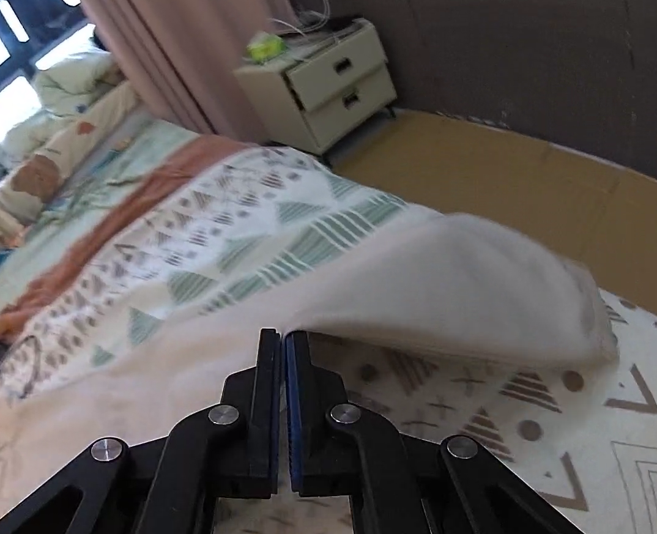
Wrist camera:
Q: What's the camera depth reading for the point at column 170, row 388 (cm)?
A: 35.5 cm.
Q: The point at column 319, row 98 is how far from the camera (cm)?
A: 116.6 cm.
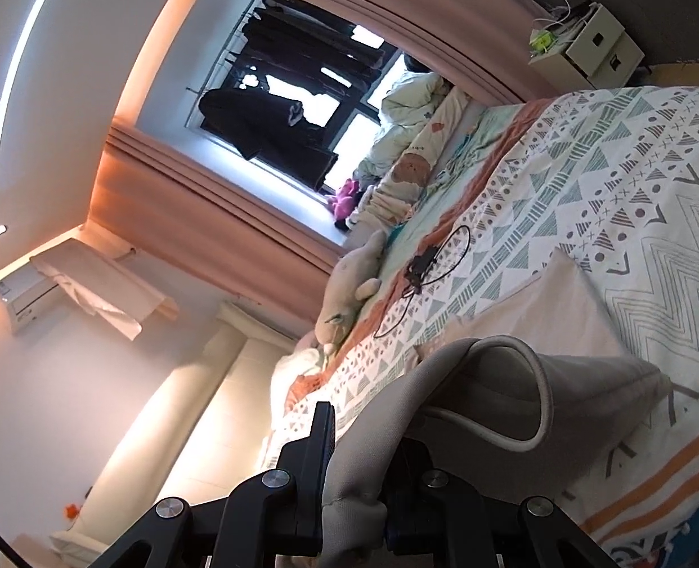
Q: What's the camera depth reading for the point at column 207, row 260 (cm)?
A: 214.9 cm.
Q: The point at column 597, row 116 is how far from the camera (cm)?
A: 53.0 cm.
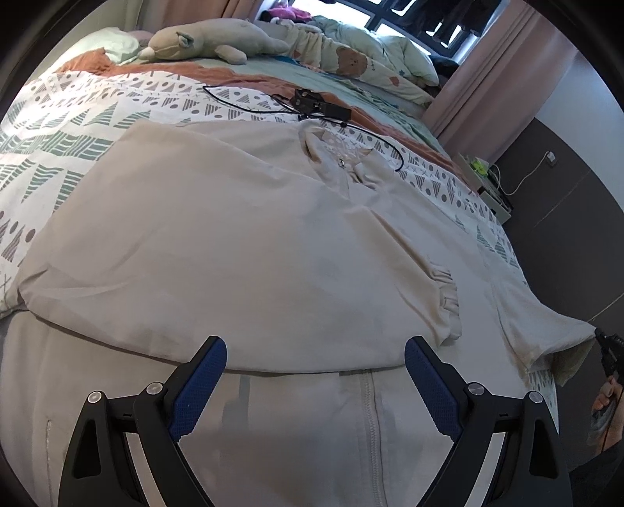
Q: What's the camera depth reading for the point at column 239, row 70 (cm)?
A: 56.5 cm.
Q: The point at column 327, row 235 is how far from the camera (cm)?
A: 25.5 cm.
